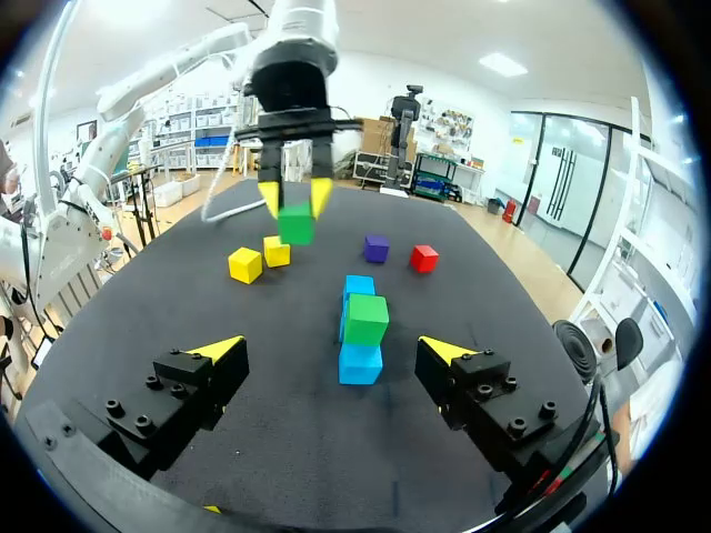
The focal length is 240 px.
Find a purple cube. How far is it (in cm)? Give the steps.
Position in the image: (378, 247)
Opposite edges: (376, 235), (376, 263)
Size in pixels = 263 − 235 = 28 px
Physical size ≈ 4.1 cm
Depth = focal length × physical size / size in pixels = 240 × 4.1 / 28 = 35.1 cm
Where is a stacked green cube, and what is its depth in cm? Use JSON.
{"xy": [363, 318], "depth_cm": 16.8}
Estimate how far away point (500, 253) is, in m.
2.325
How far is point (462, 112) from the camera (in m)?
3.444
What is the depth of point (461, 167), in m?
3.808
